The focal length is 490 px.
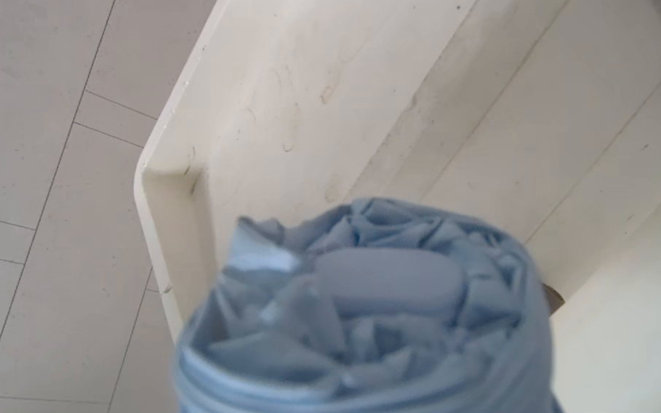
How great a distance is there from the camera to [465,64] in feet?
0.562

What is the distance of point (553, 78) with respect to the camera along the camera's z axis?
183 mm

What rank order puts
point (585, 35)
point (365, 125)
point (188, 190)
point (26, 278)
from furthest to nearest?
point (26, 278), point (188, 190), point (365, 125), point (585, 35)

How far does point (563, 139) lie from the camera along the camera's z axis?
0.206 m

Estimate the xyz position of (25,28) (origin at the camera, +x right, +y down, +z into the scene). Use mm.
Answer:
(-326, -180, 559)

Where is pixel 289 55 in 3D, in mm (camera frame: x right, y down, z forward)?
(-24, -87, 306)

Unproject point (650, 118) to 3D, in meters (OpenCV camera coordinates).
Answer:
(0.153, -0.039, 0.218)

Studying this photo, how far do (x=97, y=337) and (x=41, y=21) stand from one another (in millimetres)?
346

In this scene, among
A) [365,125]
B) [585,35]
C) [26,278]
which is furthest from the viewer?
[26,278]

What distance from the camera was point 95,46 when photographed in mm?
595

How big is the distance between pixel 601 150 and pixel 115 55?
56.1 cm

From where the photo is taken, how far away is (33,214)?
0.584 m

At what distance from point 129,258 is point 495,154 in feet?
1.805

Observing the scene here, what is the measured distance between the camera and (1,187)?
0.566 meters

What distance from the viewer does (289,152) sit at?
0.279 m

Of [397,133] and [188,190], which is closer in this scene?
[397,133]

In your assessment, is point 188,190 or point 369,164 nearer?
point 369,164

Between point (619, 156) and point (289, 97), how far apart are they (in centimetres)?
18.3

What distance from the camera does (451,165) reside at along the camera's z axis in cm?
19.4

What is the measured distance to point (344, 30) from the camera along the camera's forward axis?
263mm

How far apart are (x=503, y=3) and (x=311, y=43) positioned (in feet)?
0.481

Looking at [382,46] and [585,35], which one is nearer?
[585,35]
